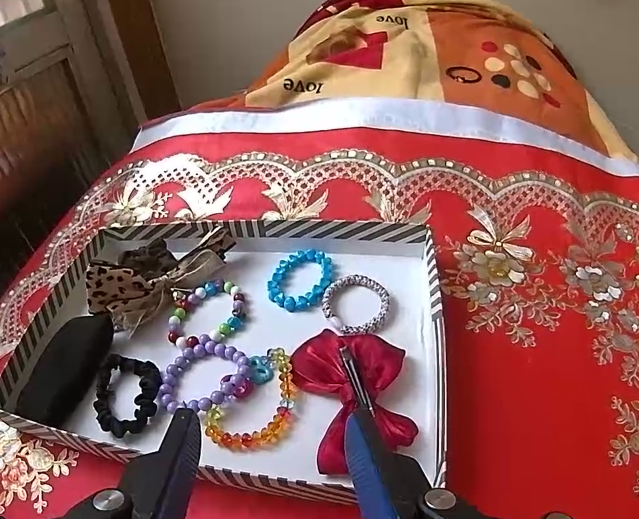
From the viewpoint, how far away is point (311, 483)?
18.9 centimetres

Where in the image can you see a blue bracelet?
(300, 280)

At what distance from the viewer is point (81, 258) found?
367 millimetres

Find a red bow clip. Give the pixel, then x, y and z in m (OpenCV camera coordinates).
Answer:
(343, 389), at (0.017, 0.083, 0.257)

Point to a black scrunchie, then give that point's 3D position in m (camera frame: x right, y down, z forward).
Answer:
(126,396), at (-0.146, 0.103, 0.278)

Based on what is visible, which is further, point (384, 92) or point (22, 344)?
point (384, 92)

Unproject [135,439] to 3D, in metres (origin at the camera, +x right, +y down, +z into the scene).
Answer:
(-0.127, 0.125, 0.249)

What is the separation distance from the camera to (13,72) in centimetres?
47.2

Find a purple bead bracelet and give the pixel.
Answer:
[195, 354]

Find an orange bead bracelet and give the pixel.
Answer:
[252,439]

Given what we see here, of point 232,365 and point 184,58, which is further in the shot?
point 184,58

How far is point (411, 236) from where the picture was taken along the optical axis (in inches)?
14.15

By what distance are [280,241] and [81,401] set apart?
0.225 metres

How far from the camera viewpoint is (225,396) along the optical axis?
0.271 meters

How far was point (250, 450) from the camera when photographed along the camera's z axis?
0.794ft

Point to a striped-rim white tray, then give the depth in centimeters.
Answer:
(437,310), 28.2 centimeters

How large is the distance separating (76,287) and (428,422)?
1.107 feet

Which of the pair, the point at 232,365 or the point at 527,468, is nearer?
the point at 527,468

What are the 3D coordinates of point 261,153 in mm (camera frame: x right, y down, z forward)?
(-67, -128, 486)

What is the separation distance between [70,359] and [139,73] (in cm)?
69.6

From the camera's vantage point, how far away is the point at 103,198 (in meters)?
0.512

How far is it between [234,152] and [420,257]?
26.4cm

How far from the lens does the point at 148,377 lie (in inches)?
11.01
